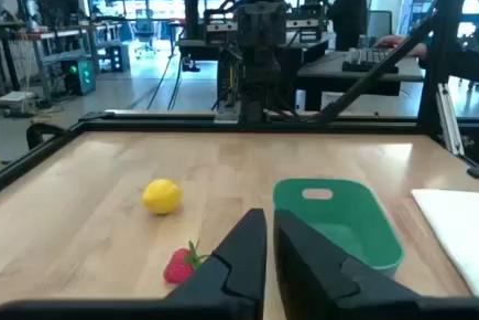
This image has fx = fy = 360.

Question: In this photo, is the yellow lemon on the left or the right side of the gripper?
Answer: Left

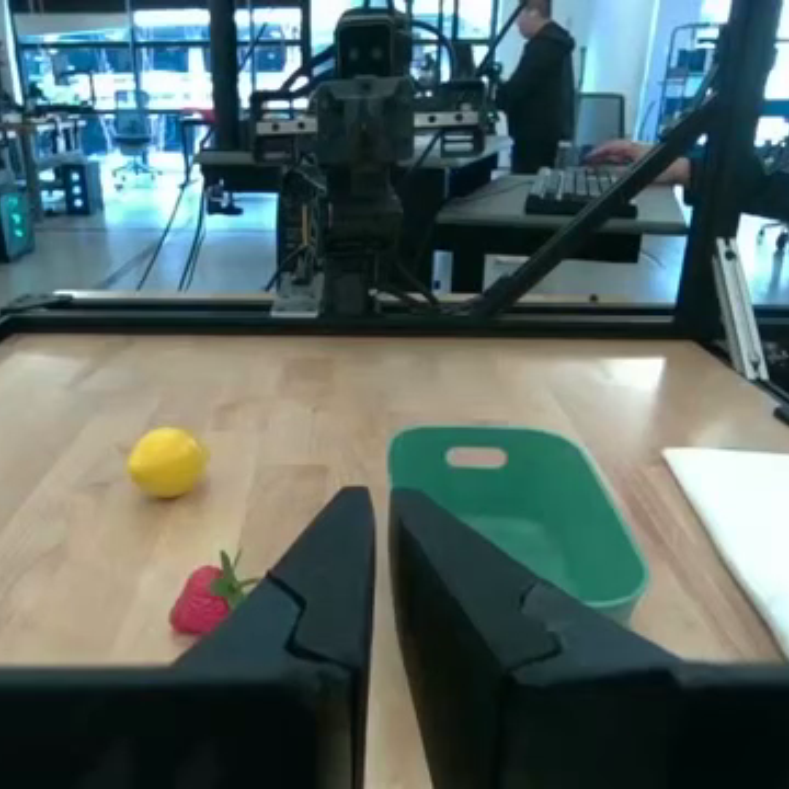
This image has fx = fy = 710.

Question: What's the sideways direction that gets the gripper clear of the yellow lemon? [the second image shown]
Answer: Right

